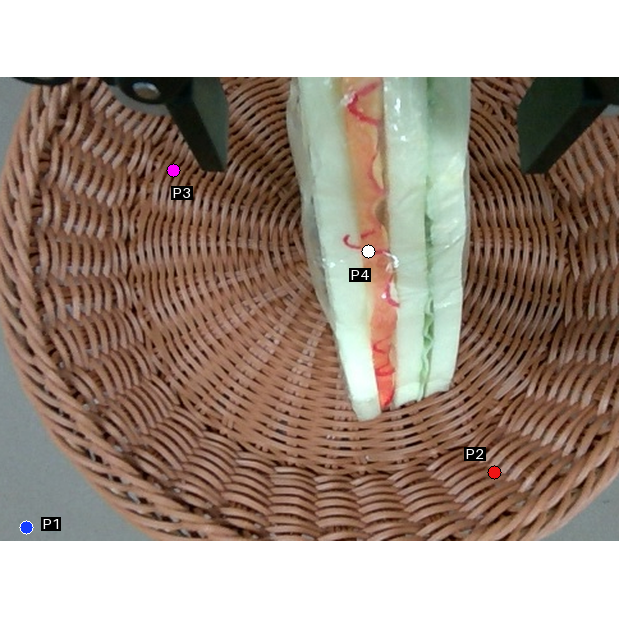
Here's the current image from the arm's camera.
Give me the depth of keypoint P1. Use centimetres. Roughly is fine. 25 centimeters
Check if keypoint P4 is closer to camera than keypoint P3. yes
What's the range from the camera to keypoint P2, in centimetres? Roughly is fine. 21 centimeters
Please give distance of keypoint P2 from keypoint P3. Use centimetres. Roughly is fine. 21 centimeters
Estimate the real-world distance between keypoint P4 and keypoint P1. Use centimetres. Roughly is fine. 22 centimeters
